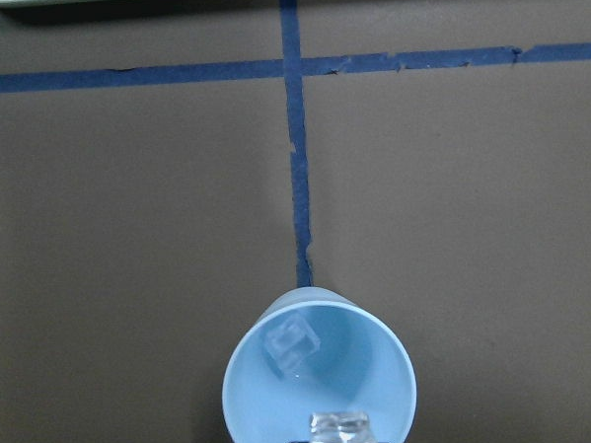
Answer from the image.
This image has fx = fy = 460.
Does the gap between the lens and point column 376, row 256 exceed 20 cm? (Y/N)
Y.
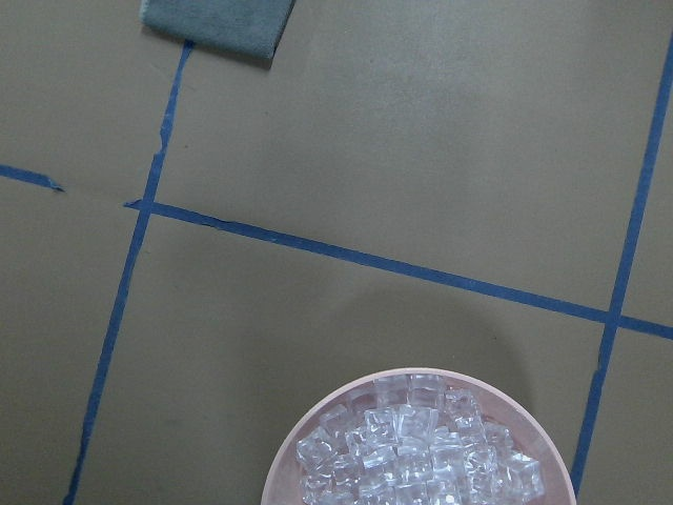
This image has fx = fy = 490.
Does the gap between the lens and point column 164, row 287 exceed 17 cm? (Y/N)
Y.
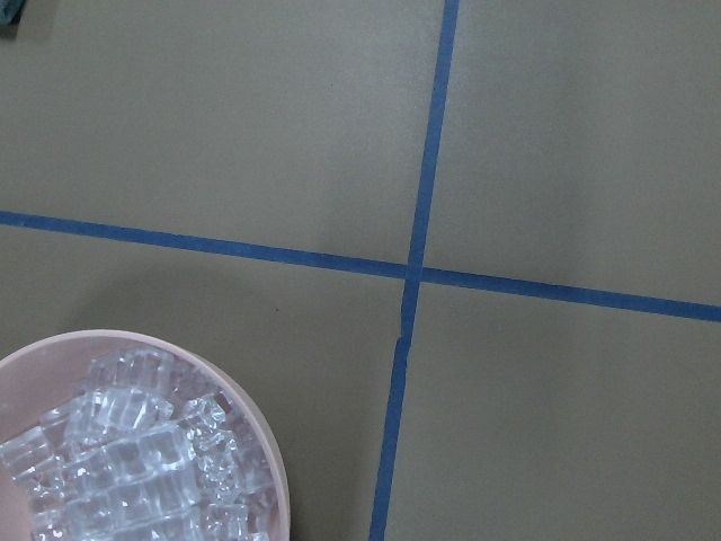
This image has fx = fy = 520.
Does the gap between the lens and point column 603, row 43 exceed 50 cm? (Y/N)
N.
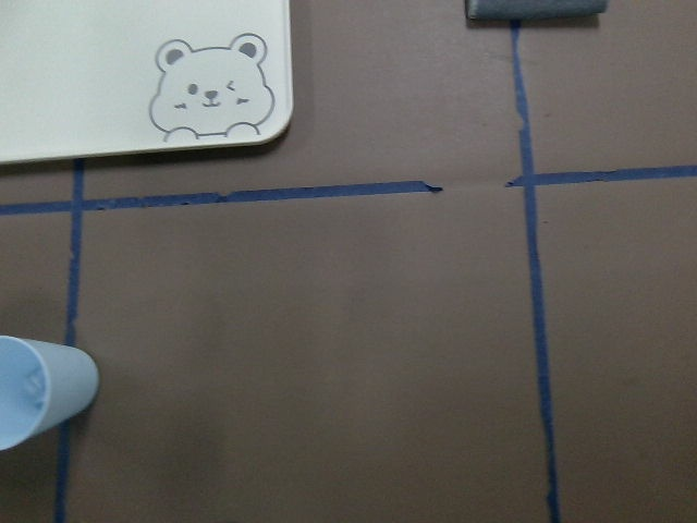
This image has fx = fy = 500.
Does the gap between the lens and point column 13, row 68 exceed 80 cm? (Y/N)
N.
